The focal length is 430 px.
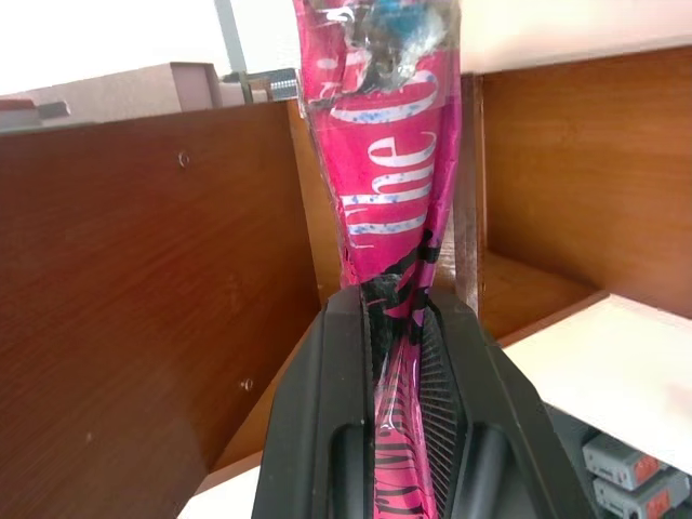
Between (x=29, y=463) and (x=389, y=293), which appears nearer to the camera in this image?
(x=389, y=293)

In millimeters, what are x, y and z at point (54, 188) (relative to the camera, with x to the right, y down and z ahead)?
(-105, -26, 152)

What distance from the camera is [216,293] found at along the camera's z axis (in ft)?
0.835

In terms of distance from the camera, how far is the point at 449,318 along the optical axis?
3.08 inches

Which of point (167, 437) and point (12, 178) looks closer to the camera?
point (12, 178)

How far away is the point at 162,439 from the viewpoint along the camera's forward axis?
0.209 m

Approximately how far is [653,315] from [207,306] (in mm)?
311

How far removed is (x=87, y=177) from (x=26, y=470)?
4.24 inches

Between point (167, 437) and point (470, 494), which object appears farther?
point (167, 437)

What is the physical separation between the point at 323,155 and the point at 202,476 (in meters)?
0.228

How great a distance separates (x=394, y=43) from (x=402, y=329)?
5.2 cm

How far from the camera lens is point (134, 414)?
0.627 ft

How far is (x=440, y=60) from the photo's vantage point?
0.223ft

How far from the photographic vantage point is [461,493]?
66mm

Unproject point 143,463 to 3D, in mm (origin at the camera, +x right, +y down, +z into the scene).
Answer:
(-94, 95, 197)

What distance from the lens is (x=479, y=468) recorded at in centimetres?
6.3

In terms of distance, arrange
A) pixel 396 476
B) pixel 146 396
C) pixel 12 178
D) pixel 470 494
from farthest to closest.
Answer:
pixel 146 396
pixel 12 178
pixel 396 476
pixel 470 494

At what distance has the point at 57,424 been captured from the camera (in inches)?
6.14

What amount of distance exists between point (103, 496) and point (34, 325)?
3.23 inches

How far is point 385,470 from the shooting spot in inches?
3.96

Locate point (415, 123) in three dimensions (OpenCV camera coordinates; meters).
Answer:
(0.012, -0.023, 0.071)

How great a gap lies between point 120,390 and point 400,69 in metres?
0.180

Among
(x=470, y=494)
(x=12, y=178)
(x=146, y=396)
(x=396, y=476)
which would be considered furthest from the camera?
(x=146, y=396)
